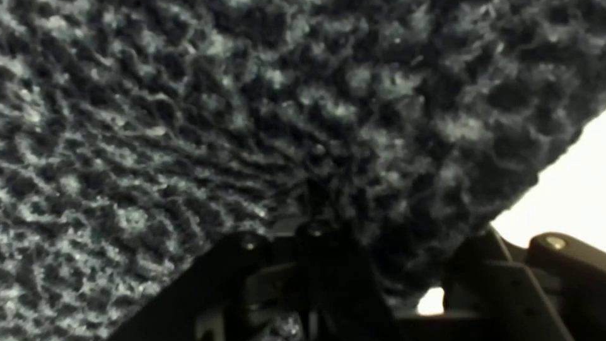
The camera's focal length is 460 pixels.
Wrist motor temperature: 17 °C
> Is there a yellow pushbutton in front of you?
No, there isn't
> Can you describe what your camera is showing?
A dark grey, fuzzy, textured material like fabric fills most of the view, with blurry dark mechanical parts along the bottom and a bright white area at the right.
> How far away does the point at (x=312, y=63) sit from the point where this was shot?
12.7 centimetres
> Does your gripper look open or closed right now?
Hard to tell; it's dark and blurry
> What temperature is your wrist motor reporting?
My wrist motor is reporting 17 °C.
